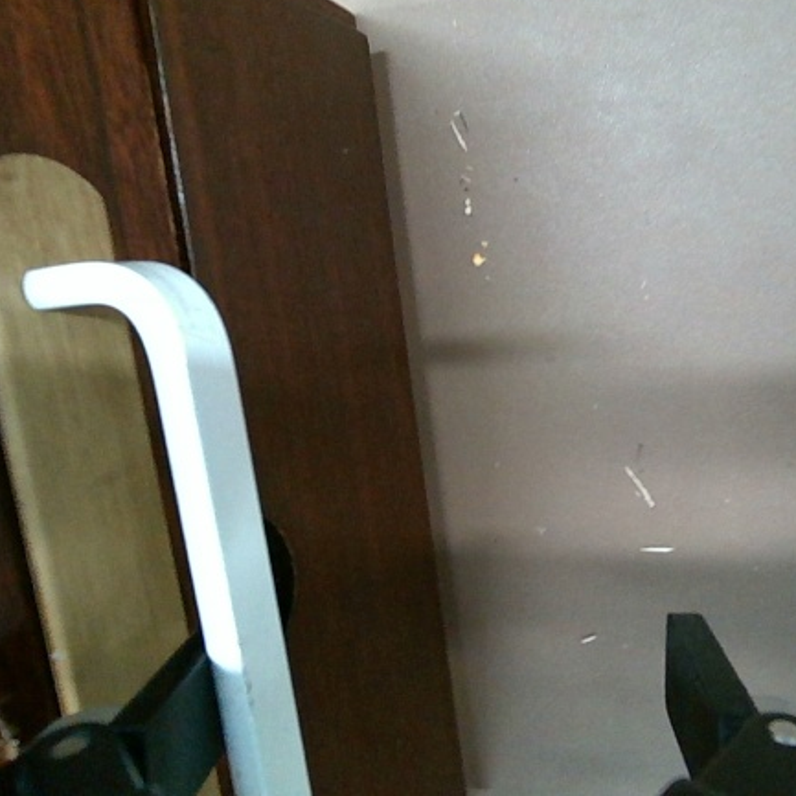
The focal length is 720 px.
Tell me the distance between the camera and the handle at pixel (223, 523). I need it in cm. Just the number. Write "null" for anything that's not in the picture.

12.7

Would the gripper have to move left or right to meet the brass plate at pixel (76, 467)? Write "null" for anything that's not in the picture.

left

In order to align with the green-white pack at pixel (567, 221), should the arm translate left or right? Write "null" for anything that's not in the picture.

null

